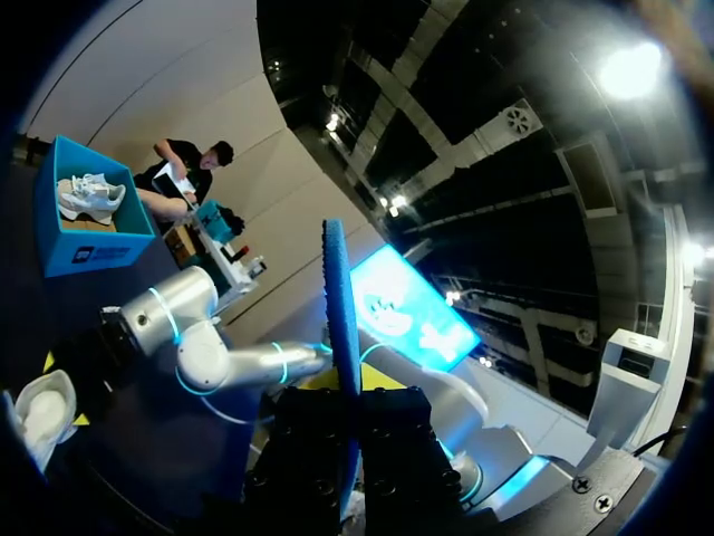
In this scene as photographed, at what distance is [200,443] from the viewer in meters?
0.355

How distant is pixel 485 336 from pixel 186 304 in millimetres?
7602

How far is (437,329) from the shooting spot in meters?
1.470

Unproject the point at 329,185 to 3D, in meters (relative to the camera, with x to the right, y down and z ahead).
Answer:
(-0.256, -0.887, 2.272)

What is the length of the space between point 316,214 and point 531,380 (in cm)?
760.9

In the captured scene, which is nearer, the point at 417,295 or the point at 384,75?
the point at 417,295

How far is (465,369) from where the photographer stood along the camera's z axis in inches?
91.69

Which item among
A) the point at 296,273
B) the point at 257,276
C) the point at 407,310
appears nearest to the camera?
the point at 407,310

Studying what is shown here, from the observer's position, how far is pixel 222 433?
0.453 m

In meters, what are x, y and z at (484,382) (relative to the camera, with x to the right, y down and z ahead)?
(1.489, 1.248, 2.209)

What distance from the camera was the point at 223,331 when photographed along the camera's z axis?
6.566 feet

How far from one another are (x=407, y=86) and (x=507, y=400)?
18.117ft

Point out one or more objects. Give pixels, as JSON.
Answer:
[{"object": "insole", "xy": [340, 323]}]

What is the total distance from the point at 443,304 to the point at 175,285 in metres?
1.535

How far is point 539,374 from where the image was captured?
4939 millimetres

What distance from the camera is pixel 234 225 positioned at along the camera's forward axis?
1.672 meters

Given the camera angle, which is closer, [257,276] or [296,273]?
[257,276]

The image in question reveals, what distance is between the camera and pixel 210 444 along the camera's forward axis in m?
0.382
